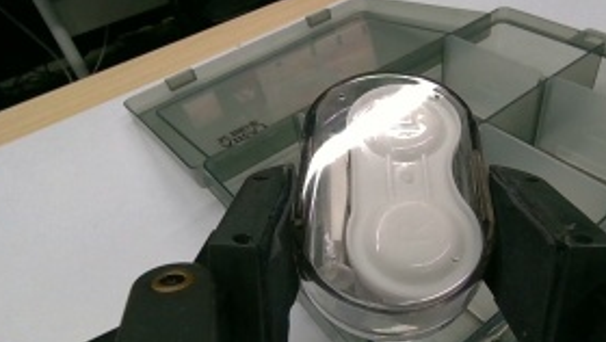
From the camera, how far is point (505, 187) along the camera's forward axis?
89 millimetres

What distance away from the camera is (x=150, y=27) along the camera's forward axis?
189.2cm

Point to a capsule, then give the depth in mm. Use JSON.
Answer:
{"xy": [392, 204], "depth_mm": 86}

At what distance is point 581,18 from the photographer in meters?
0.33

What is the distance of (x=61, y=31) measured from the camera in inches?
57.54

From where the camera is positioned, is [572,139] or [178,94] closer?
[572,139]

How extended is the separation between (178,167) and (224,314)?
0.687 feet

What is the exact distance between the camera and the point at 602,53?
225 millimetres

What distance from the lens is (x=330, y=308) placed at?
84 mm

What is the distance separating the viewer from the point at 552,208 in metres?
0.08

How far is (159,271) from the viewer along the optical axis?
7.5 centimetres

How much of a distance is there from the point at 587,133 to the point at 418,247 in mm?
161

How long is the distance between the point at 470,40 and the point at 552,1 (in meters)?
0.15

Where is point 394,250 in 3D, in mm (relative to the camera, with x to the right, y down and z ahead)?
(16, 14, 81)

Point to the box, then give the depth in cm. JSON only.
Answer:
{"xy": [574, 107], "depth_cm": 19.8}

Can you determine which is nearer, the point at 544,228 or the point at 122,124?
the point at 544,228

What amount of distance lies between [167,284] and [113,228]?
0.19m

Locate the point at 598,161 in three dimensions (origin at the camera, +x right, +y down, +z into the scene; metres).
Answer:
(0.134, -0.005, 0.199)

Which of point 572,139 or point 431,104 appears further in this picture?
point 572,139
